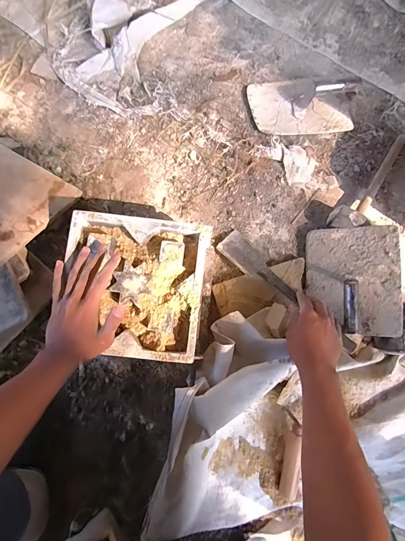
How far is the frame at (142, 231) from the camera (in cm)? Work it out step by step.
Endpoints: (64, 262), (203, 278)
True size ≈ 23.5 cm
Size in the image = sqrt((203 - 64)^2 + (278 - 262)^2) = 140 px
Focal length ≈ 310 px
Depth = focal length * true size / size in the image = 310 * 23.5 / 140 = 52.0 cm
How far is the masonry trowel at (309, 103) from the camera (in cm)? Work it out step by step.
Endpoints: (246, 91), (355, 91)
True size ≈ 23.9 cm
Size in the image = 355 - 246 = 109 px
Depth = focal length * true size / size in the image = 310 * 23.9 / 109 = 68.0 cm
